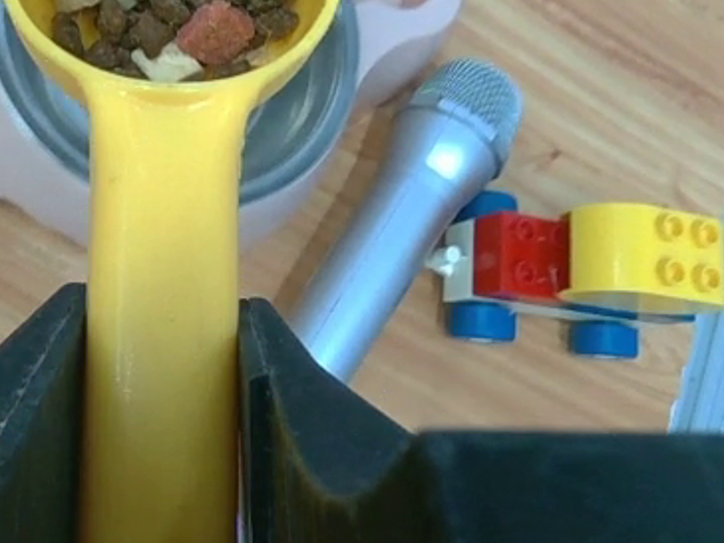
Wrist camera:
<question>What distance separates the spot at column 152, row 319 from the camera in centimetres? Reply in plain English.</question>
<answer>The image puts the spot at column 152, row 319 at a depth of 11.5cm.</answer>
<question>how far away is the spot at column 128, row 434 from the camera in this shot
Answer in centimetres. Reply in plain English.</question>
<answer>The distance from the camera to the spot at column 128, row 434 is 11.1cm.</answer>
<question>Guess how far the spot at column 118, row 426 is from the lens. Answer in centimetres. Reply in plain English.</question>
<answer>Looking through the camera, the spot at column 118, row 426 is about 11.1cm away.</answer>
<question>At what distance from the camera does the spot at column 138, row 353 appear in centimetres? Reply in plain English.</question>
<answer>Looking through the camera, the spot at column 138, row 353 is about 11.3cm away.</answer>
